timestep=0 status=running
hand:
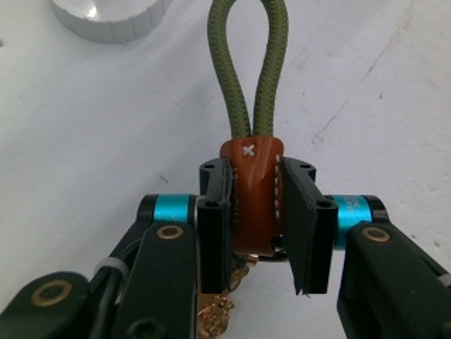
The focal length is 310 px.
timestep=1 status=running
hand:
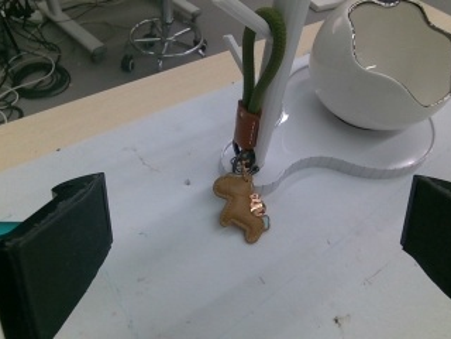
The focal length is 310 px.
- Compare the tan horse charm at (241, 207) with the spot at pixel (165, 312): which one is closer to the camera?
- The spot at pixel (165, 312)
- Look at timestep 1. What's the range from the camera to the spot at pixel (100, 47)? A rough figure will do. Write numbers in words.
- One thousand three hundred ninety-seven millimetres
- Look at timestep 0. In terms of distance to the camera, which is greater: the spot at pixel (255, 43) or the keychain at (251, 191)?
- The spot at pixel (255, 43)
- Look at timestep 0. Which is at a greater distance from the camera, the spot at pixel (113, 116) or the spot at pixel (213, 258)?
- The spot at pixel (113, 116)
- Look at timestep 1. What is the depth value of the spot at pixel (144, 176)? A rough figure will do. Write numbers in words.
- Two hundred seventy millimetres
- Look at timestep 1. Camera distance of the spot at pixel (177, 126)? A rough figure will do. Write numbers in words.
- Three hundred ten millimetres
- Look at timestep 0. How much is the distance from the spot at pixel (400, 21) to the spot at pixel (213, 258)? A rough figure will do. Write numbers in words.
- One hundred eighty-seven millimetres
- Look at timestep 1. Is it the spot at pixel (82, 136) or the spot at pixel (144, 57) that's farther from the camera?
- The spot at pixel (144, 57)
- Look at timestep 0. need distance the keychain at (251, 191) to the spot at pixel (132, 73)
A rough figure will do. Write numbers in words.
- Ninety-nine millimetres
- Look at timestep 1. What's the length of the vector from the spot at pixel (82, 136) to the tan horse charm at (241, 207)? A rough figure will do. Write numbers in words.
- One hundred eighty-two millimetres
